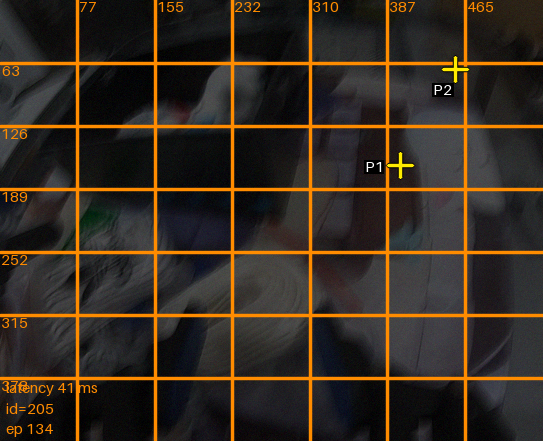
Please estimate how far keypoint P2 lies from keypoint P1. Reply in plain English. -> A straight line from keypoint P2 to keypoint P1 would be 115 centimetres long.
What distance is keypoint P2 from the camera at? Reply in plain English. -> Keypoint P2 sits 90 centimetres from the camera.
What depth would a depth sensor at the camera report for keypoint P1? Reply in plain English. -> The estimated depth of keypoint P1 from the camera is 18 centimetres.
